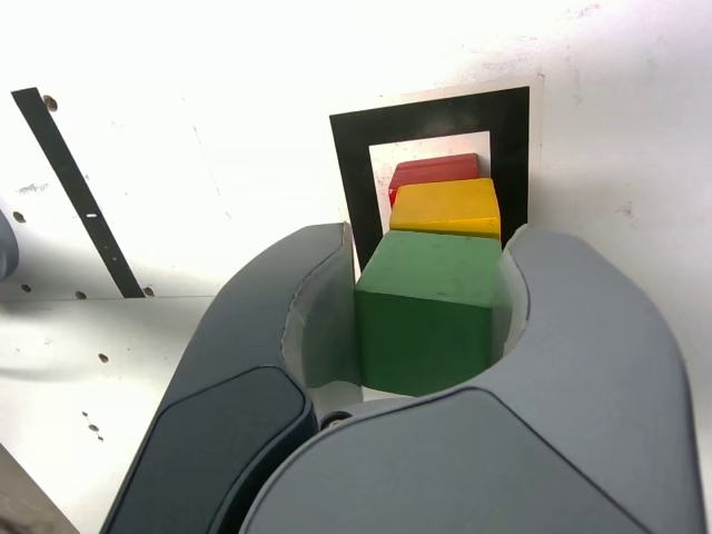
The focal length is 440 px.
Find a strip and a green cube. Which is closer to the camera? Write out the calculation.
Strip: pixel (72, 189), depth ≈ 28.5 cm
Green cube: pixel (428, 323), depth ≈ 11.7 cm
Compare the depths: 11.7 < 28.5
Answer: green cube
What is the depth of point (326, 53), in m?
0.21
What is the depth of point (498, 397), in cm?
6.1
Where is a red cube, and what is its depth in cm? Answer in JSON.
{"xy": [434, 171], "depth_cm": 20.7}
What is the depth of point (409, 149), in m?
0.23
